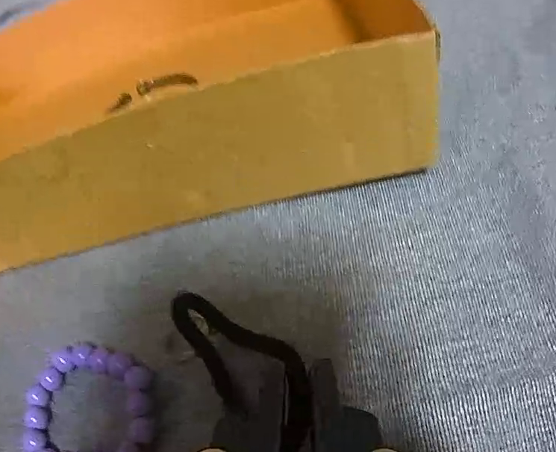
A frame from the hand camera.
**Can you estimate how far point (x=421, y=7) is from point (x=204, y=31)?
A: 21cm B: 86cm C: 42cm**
A

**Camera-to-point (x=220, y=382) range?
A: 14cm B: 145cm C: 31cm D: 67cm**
A

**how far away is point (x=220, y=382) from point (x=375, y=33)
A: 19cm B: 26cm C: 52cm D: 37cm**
A

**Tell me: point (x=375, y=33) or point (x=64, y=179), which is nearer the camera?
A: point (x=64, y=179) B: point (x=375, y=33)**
A

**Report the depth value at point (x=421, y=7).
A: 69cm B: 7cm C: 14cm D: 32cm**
C

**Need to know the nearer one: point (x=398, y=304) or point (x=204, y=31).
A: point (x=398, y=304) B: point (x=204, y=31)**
A

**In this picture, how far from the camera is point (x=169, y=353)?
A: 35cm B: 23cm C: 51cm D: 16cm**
D

